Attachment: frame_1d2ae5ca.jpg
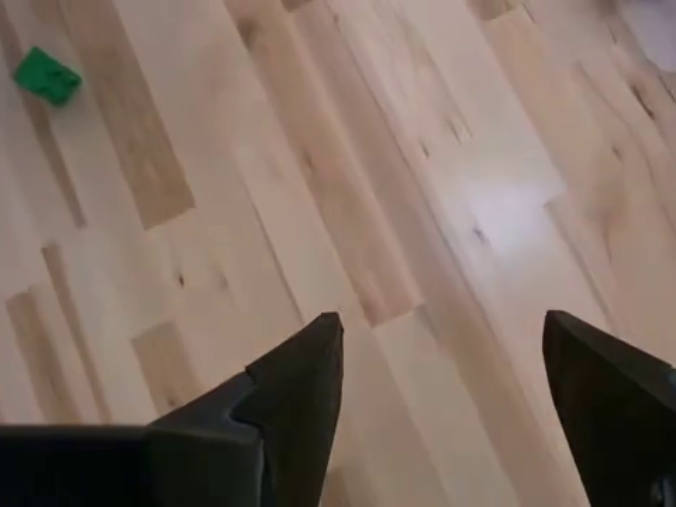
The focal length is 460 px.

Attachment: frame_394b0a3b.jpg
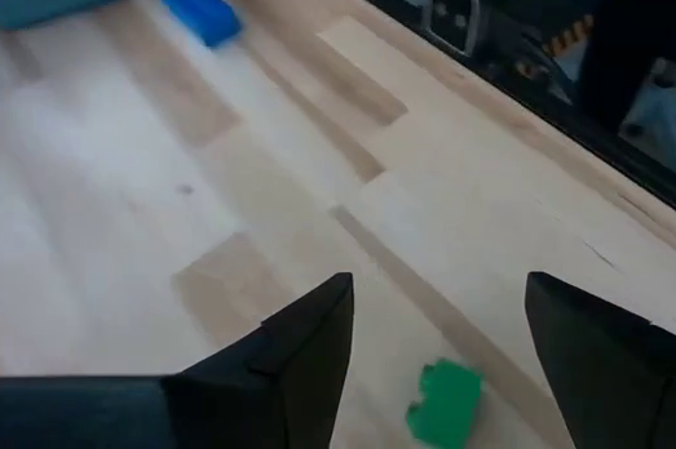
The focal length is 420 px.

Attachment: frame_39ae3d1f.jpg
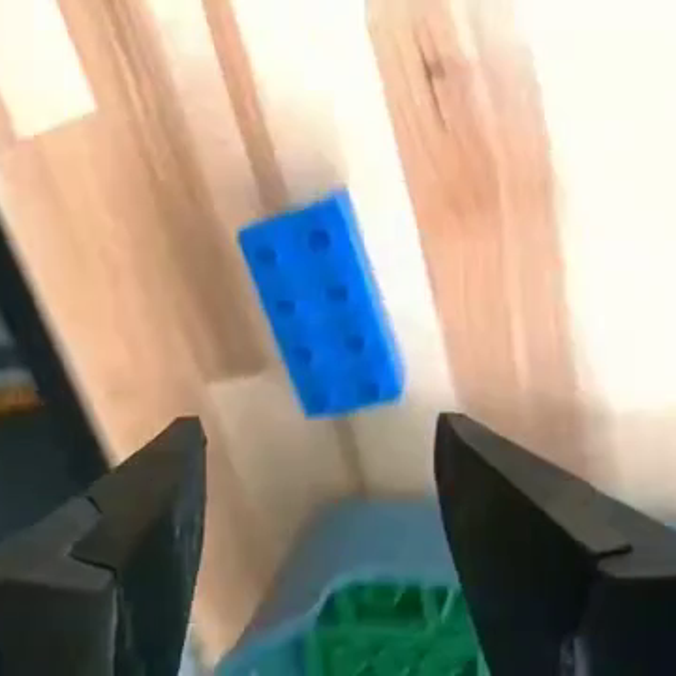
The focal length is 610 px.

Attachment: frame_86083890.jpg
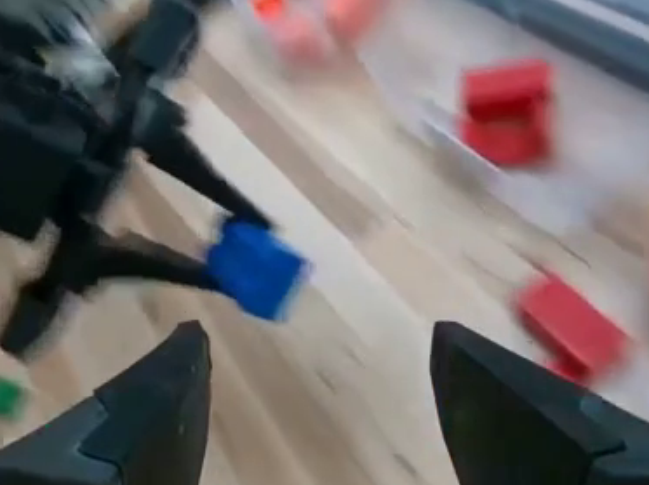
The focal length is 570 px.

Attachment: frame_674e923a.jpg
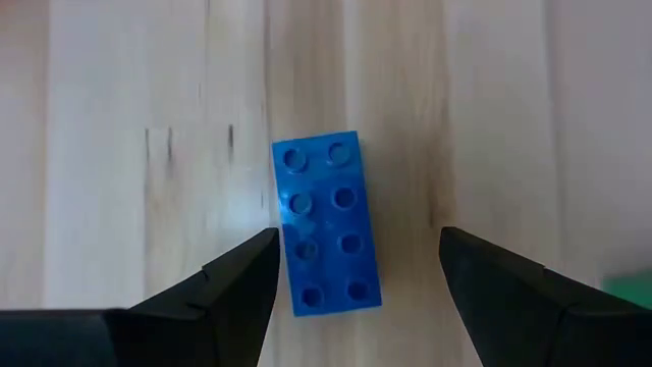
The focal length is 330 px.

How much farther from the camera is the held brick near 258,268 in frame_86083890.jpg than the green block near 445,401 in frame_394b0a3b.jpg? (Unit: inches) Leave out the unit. 3.1
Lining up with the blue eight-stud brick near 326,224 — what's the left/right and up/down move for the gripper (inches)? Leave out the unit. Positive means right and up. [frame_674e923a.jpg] (-0.4, +0.1)
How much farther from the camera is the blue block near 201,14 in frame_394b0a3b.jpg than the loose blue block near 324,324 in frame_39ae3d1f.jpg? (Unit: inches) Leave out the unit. 5.3
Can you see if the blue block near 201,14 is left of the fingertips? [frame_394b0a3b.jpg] Yes
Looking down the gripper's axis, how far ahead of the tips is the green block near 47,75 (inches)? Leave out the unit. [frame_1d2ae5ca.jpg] 11.4
